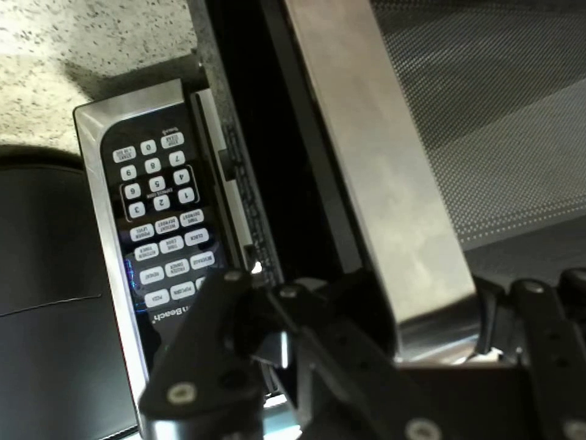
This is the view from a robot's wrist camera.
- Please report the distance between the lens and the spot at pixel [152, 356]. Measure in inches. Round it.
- 12 in
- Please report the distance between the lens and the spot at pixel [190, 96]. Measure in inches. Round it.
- 14 in
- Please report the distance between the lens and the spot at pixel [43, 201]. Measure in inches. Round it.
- 17 in
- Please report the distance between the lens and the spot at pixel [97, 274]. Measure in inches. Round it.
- 18 in
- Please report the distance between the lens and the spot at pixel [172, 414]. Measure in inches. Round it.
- 3 in
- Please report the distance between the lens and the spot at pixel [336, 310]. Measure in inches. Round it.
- 5 in
